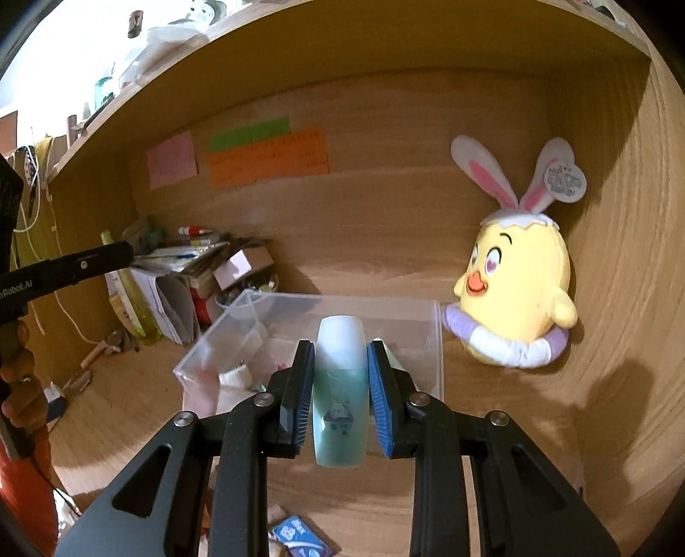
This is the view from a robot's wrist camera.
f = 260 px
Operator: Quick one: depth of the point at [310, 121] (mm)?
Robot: About 313 millimeters.
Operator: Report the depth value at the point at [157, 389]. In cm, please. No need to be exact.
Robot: About 30 centimeters.
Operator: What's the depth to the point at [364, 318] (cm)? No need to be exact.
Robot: About 33 centimeters.
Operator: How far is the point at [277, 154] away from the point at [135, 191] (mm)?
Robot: About 387 millimeters.
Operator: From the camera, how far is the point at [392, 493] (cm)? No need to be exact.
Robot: About 17 centimeters.
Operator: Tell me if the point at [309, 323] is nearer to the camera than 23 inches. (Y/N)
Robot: Y.
